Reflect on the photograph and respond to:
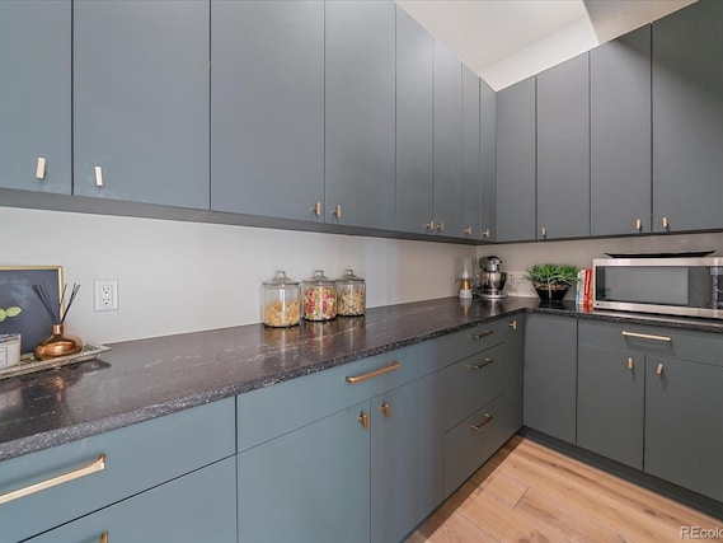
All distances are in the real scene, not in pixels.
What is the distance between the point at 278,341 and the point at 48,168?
84 cm

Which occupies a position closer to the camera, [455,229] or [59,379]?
[59,379]

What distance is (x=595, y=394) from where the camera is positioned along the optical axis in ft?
6.15

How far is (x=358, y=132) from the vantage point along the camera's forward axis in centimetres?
150

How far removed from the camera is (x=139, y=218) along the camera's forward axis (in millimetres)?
1205

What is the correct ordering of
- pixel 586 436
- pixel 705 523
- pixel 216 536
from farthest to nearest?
pixel 586 436 → pixel 705 523 → pixel 216 536

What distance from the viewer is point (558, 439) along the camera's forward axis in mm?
2042

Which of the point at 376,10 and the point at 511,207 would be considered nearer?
the point at 376,10

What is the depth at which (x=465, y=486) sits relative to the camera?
173 cm

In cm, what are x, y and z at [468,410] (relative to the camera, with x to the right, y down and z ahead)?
(54, 70, 162)

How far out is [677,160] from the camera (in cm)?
184

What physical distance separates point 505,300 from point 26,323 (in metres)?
2.69

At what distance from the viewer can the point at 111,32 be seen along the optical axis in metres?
0.85

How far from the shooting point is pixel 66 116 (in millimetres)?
799

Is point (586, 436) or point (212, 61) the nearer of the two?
point (212, 61)

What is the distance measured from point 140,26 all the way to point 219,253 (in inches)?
32.0

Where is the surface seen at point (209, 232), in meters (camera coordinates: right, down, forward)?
(-0.67, -0.17, 1.39)

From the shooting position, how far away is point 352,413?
1063 millimetres

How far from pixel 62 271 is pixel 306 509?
1103 millimetres

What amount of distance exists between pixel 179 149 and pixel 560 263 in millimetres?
2654

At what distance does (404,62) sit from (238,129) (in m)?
1.10

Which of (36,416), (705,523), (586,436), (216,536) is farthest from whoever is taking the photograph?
(586,436)

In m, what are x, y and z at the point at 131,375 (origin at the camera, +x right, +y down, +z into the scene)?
(-0.62, 0.28, 0.84)
